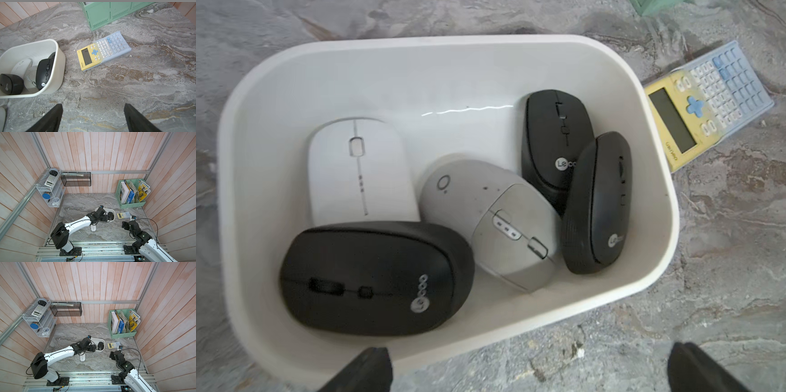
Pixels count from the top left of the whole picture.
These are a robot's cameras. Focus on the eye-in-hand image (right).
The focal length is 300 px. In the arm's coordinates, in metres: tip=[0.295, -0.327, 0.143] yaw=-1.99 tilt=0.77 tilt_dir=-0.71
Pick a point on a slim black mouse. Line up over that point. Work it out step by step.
Slim black mouse: pixel (554, 136)
Going straight down, the gripper lands at: (495, 322)
Gap right in the image ≈ 0.048 m
Gap up in the image ≈ 0.117 m
Image right, in the arm's axes = (cos(yaw), sin(yaw)) = (cos(-1.99), sin(-1.99)) = (-0.407, -0.913)
Image up, in the arm's axes = (-sin(yaw), cos(yaw)) = (0.913, -0.407)
Move = gap right · image right + gap up · image up = 0.048 · (-0.407, -0.913) + 0.117 · (0.913, -0.407) = (0.087, -0.091) m
Target = tip + move = (0.295, -0.327) + (0.087, -0.091) = (0.382, -0.418) m
Distance to move = √(0.087² + (-0.091)²) = 0.126 m
Lined up to begin with (within 0.02 m)? 0.126 ≥ 0.02, so no
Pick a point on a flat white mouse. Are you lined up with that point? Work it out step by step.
Flat white mouse: pixel (359, 169)
Going straight down, the gripper lands at: (495, 322)
Gap right in the image ≈ -0.081 m
Gap up in the image ≈ 0.082 m
Image right, in the arm's axes = (cos(yaw), sin(yaw)) = (cos(-1.99), sin(-1.99)) = (-0.407, -0.913)
Image up, in the arm's axes = (-sin(yaw), cos(yaw)) = (0.913, -0.407)
Move = gap right · image right + gap up · image up = -0.081 · (-0.407, -0.913) + 0.082 · (0.913, -0.407) = (0.108, 0.041) m
Target = tip + move = (0.295, -0.327) + (0.108, 0.041) = (0.403, -0.286) m
Distance to move = √(0.108² + 0.041²) = 0.116 m
Lined up (within 0.02 m)? 0.116 ≥ 0.02, so no
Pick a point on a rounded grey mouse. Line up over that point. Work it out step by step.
Rounded grey mouse: pixel (493, 220)
Going straight down, the gripper lands at: (495, 322)
Gap right in the image ≈ 0.001 m
Gap up in the image ≈ 0.053 m
Image right, in the arm's axes = (cos(yaw), sin(yaw)) = (cos(-1.99), sin(-1.99)) = (-0.407, -0.913)
Image up, in the arm's axes = (-sin(yaw), cos(yaw)) = (0.913, -0.407)
Move = gap right · image right + gap up · image up = 0.001 · (-0.407, -0.913) + 0.053 · (0.913, -0.407) = (0.048, -0.022) m
Target = tip + move = (0.295, -0.327) + (0.048, -0.022) = (0.343, -0.349) m
Distance to move = √(0.048² + (-0.022)²) = 0.053 m
Lined up to begin with (within 0.02 m)? 0.053 ≥ 0.02, so no
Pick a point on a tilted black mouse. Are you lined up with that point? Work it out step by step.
Tilted black mouse: pixel (596, 203)
Going straight down, the gripper lands at: (495, 322)
Gap right in the image ≈ 0.063 m
Gap up in the image ≈ 0.063 m
Image right, in the arm's axes = (cos(yaw), sin(yaw)) = (cos(-1.99), sin(-1.99)) = (-0.407, -0.913)
Image up, in the arm's axes = (-sin(yaw), cos(yaw)) = (0.913, -0.407)
Move = gap right · image right + gap up · image up = 0.063 · (-0.407, -0.913) + 0.063 · (0.913, -0.407) = (0.032, -0.083) m
Target = tip + move = (0.295, -0.327) + (0.032, -0.083) = (0.327, -0.410) m
Distance to move = √(0.032² + (-0.083)²) = 0.089 m
Lined up (within 0.02 m)? 0.089 ≥ 0.02, so no
